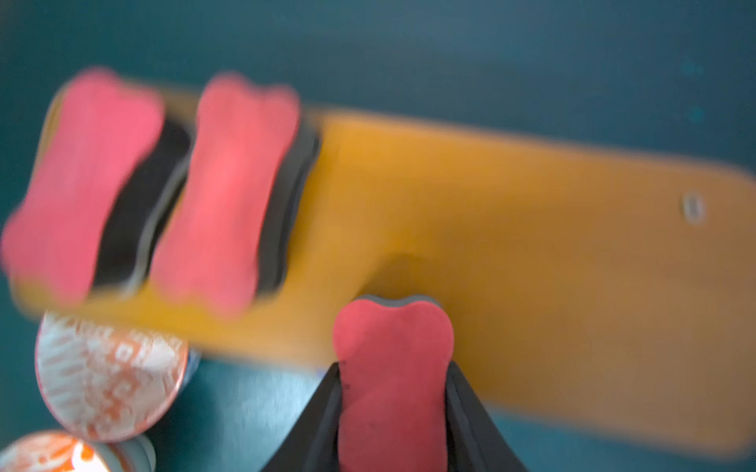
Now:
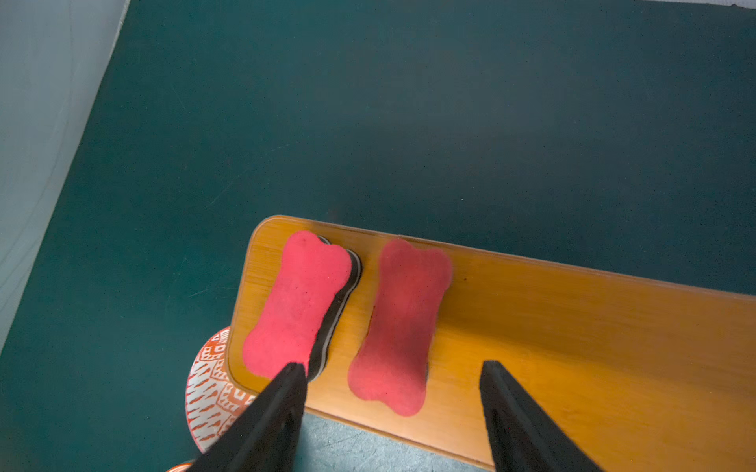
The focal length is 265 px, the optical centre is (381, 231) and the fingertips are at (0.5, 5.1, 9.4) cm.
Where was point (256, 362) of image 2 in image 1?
[23, 259]
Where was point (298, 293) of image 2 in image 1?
[85, 160]
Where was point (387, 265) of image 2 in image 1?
[209, 113]
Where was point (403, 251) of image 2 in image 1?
[232, 93]
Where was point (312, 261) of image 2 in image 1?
[105, 118]
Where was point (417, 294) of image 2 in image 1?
[250, 149]
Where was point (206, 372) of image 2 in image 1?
[68, 327]
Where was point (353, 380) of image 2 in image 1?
[160, 269]
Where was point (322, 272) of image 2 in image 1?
[118, 131]
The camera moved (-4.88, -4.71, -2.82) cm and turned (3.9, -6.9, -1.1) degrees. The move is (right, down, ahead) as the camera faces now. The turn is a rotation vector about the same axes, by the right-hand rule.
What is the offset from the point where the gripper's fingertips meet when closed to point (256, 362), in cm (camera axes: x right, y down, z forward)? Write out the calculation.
Match in image 1: (23, 259)
Lens distortion: small
With the camera's turn undone = (23, 259) rotated by (-3.9, 6.9, 1.1) degrees = (98, 267)
Parallax in x = 98 - 256 = -158 px
Pixels from centre = 98 - 381 = -283 px
Depth = (focal length · move right - pixels from centre · move ahead) / parallax = (265 · (-4.88) - (-283) · (-2.82)) / (-158) = (-1293.2 - 798.06) / (-158) = -2091.26 / (-158) = 13.2 cm
Right of the camera ≈ -6.3 cm
Down from the camera ≈ 6.1 cm
Offset = (right, down, depth) - fingertips = (-6.3, 6.1, 13.2) - (0.5, 5.1, 9.4) = (-6.8, 1.0, 3.8) cm
Between the fingers? no
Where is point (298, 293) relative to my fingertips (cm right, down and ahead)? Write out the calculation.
Match in image 1: (85, 160)
Lens distortion: small
With the camera's turn undone = (85, 160) rotated by (-3.9, 6.9, 1.1) degrees = (153, 181)
Parallax in x = 153 - 298 = -145 px
Pixels from centre = 153 - 381 = -228 px
Depth = (focal length · move right - pixels from centre · move ahead) / parallax = (265 · (-4.88) - (-228) · (-2.82)) / (-145) = (-1293.2 - 642.96) / (-145) = -1936.16 / (-145) = 13.4 cm
Right of the camera ≈ -4.2 cm
Down from the camera ≈ 2.9 cm
Offset = (right, down, depth) - fingertips = (-4.2, 2.9, 13.4) - (0.5, 5.1, 9.4) = (-4.7, -2.2, 4.0) cm
Between the fingers? no
